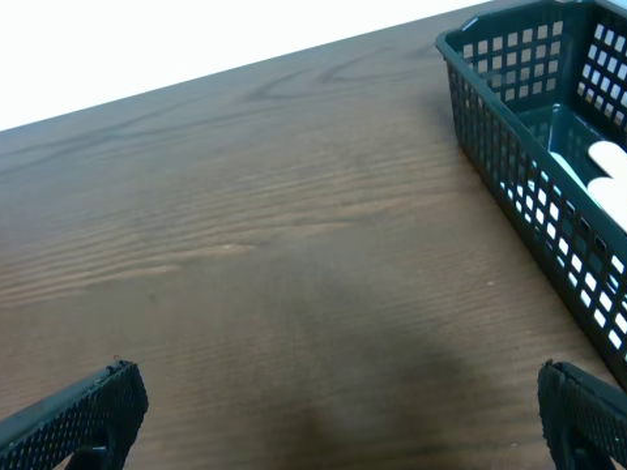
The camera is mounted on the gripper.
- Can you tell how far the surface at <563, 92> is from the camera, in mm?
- 344 millimetres
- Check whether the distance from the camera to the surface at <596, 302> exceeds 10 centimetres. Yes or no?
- yes
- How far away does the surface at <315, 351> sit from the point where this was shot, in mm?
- 253 millimetres
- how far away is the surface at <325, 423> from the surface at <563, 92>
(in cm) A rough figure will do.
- 32 centimetres
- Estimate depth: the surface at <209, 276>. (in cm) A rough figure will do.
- 32 centimetres
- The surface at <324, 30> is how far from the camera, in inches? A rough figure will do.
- 22 inches
